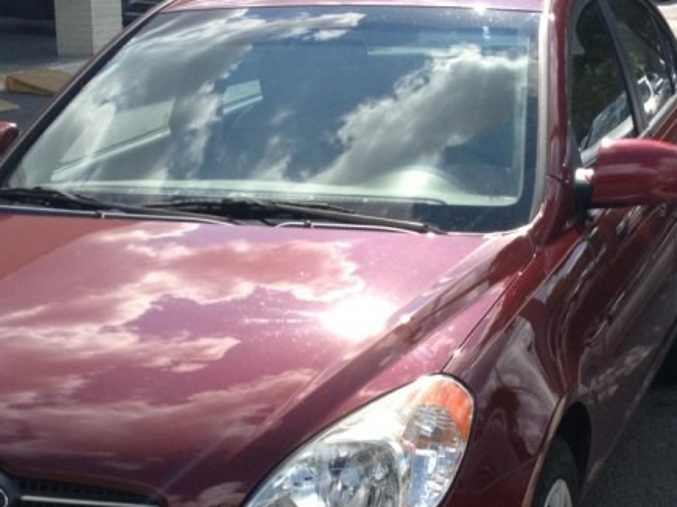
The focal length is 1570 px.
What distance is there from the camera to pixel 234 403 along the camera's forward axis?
10.4 feet

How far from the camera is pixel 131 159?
4563mm

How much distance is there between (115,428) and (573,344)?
135 cm

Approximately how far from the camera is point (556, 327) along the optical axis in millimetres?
3856

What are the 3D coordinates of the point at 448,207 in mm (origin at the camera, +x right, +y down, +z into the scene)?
(290, -120, 4126)

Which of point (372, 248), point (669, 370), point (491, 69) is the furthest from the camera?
point (669, 370)

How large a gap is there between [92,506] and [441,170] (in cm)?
161

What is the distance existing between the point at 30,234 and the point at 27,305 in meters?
0.53

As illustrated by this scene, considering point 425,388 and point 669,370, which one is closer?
point 425,388

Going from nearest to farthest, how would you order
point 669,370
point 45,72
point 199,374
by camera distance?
point 199,374 → point 669,370 → point 45,72

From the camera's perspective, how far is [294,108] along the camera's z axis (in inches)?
178

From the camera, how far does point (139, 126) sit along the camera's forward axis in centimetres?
471

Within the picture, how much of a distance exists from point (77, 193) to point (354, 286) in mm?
1113

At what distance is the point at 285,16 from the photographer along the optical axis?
493cm

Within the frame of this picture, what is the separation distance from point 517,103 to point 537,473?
1324 mm

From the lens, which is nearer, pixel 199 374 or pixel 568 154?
pixel 199 374

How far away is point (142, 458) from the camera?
3.04 meters

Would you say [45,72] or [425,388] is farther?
[45,72]

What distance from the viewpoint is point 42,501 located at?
3.05 meters

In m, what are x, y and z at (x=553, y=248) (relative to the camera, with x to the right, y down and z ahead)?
(0.55, -0.01, 4.04)

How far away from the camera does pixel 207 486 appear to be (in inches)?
118

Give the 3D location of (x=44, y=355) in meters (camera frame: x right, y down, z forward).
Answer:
(-0.63, 0.22, 3.39)

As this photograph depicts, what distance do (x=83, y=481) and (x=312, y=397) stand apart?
0.49m
